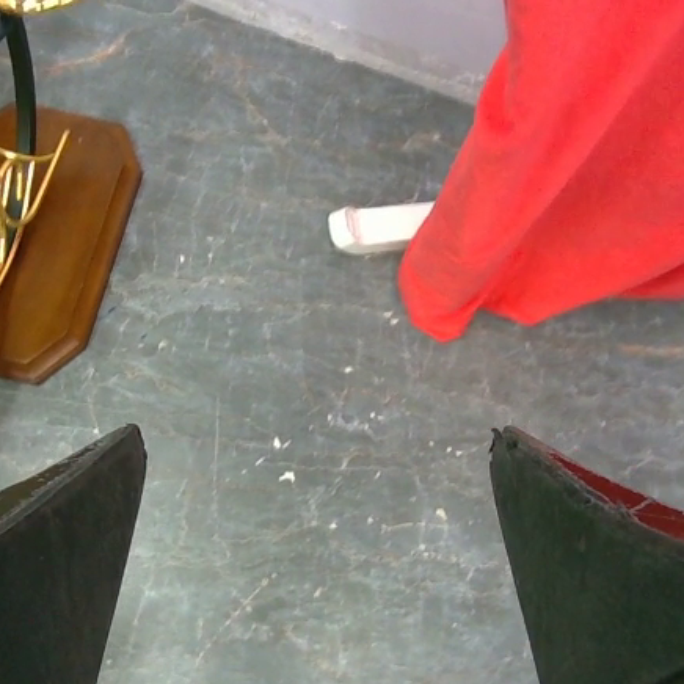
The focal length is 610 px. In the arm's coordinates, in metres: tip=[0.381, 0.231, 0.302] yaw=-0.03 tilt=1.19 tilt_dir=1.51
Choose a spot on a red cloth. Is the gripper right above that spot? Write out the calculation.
Red cloth: at (642, 157)
Spot straight below the gripper: (288, 526)
Offset right in the picture ~ 0.165 m
Offset up in the picture ~ 0.162 m
Picture right, in the arm's axes = (cos(yaw), sin(yaw)) = (cos(-0.03), sin(-0.03)) = (1.000, -0.030)
Picture up, in the arm's axes = (-sin(yaw), cos(yaw)) = (0.030, 1.000)
Move = offset right * picture right + offset up * picture up = 0.165 * (1.000, -0.030) + 0.162 * (0.030, 1.000) = (0.170, 0.157) m
New position = tip + move = (0.381, 0.231) + (0.170, 0.157) = (0.551, 0.388) m
Length of the move = sqrt(0.170**2 + 0.157**2) = 0.231 m
Lined up (within 0.02 m)? 0.231 >= 0.02, so no
